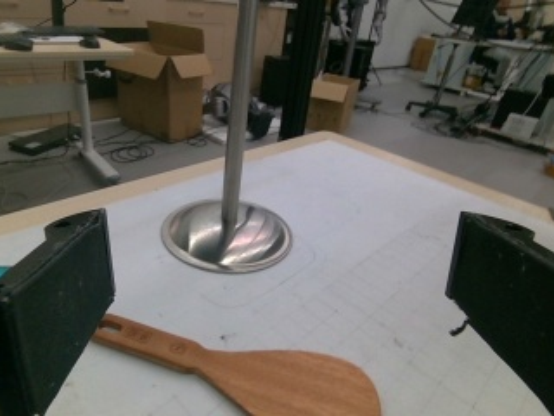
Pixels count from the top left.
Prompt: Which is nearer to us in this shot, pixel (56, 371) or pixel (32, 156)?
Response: pixel (56, 371)

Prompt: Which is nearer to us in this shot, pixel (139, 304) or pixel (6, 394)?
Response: pixel (6, 394)

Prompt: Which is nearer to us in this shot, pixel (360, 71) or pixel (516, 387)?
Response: pixel (516, 387)

